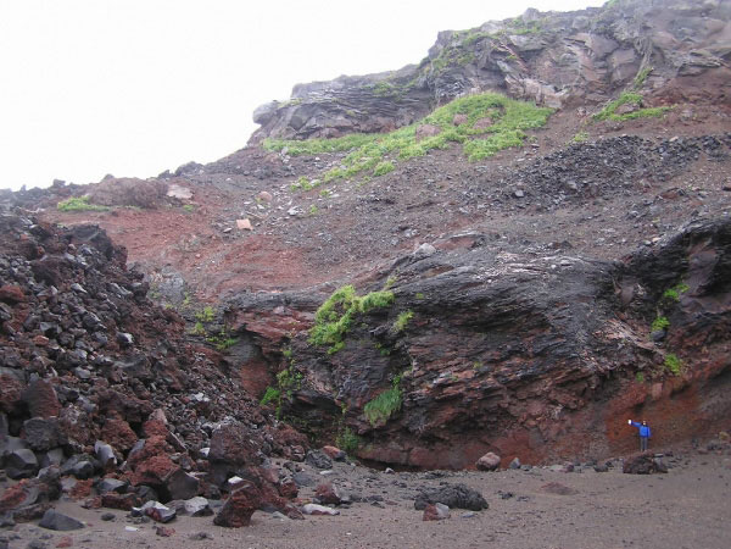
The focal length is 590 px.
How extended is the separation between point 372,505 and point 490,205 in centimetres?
1169

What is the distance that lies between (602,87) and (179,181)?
58.6ft

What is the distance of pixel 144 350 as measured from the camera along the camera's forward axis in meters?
10.1

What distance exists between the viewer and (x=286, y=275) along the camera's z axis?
16625 millimetres

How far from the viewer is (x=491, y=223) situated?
15828 millimetres

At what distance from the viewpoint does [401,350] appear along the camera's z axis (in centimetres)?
1188

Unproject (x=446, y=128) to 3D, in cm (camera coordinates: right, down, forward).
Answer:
(345, -620, 2516)

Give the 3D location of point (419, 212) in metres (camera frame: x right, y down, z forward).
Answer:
(1.70, -1.92, 18.48)

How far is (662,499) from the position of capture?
24.8 ft

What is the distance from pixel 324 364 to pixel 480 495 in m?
5.91

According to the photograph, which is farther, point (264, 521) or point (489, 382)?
point (489, 382)

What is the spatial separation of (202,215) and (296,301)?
8.67 m

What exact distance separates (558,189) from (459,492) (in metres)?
11.9

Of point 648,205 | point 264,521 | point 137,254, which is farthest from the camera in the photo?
point 137,254

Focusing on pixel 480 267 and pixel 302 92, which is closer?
pixel 480 267

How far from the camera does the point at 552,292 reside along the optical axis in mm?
11148

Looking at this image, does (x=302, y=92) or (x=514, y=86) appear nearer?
(x=514, y=86)

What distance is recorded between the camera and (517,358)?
10852 millimetres

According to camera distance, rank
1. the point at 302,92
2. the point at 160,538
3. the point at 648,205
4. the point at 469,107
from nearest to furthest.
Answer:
the point at 160,538, the point at 648,205, the point at 469,107, the point at 302,92

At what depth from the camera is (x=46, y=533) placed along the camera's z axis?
498cm

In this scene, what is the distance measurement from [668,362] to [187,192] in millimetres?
18053

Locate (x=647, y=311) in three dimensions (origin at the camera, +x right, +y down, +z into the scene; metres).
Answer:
(5.42, 0.71, 11.36)

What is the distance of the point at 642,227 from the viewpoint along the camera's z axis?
43.4ft
